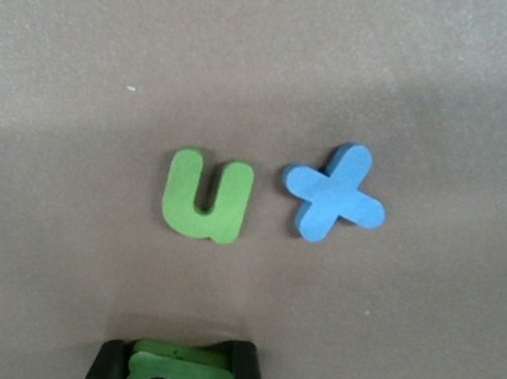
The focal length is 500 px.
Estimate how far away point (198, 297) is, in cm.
15.2
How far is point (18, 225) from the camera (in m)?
0.148
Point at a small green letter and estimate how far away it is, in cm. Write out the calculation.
Location: (217, 223)
Edge pixels: (166, 186), (247, 206)
Span in the image = √((247 − 166)² + (206 − 186)²) = 83 px
Physical span ≈ 2.3 cm
Depth = focal length × physical span / span in the image = 500 × 2.3 / 83 = 13.9 cm
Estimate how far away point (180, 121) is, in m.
0.141
